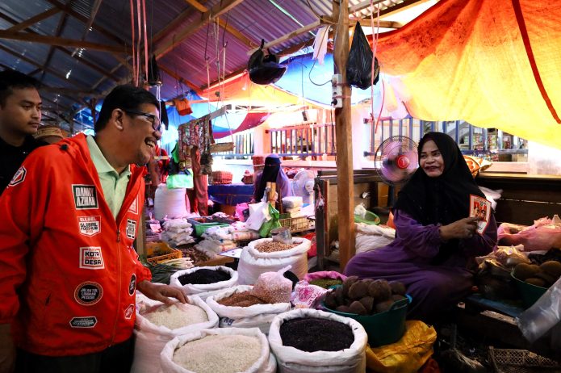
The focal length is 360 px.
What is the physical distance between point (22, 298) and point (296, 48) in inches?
222

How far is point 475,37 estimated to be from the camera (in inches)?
142

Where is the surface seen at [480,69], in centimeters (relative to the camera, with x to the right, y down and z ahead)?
(204, -120, 370)

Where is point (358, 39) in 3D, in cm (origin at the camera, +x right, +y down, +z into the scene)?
(75, -140, 347)

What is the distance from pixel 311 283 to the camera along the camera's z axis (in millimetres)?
2911

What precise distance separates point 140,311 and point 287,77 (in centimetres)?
553

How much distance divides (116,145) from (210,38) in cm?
645

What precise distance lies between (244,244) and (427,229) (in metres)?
3.35

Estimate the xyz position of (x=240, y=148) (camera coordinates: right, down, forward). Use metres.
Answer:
(-1.61, -1.53, 14.50)

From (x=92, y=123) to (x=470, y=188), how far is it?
18.8m

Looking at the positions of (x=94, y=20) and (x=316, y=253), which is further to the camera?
(x=94, y=20)

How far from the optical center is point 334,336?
1.72 metres

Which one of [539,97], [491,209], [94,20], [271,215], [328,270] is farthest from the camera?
[94,20]

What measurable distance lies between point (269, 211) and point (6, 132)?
3601 mm

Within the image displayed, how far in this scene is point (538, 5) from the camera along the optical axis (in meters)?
2.99

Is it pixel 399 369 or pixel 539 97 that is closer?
pixel 399 369

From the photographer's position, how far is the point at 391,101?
5.10 m

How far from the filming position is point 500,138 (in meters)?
5.88

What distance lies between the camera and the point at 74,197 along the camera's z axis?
4.99ft

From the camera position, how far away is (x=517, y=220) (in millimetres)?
4360

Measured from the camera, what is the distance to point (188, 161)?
719cm

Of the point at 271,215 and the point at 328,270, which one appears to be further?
the point at 271,215

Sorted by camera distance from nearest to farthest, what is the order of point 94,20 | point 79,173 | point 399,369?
point 79,173 → point 399,369 → point 94,20
